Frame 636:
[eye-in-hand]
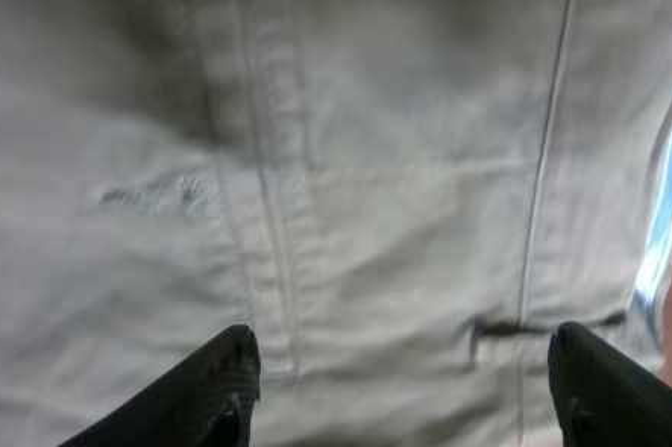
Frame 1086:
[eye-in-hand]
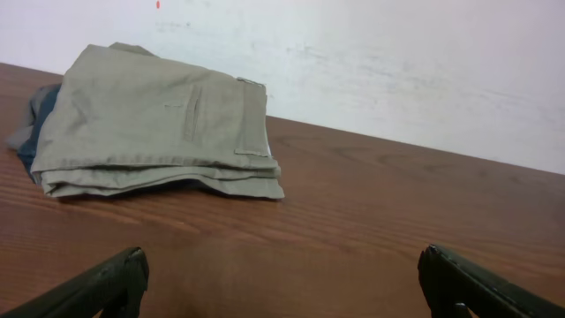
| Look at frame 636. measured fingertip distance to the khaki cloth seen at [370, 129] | 0.067 metres |
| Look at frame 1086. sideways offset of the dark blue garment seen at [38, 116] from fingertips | left by 0.291 metres |
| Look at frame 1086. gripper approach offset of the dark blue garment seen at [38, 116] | 0.252 metres |
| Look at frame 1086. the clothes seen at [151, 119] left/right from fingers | left by 0.159 metres |
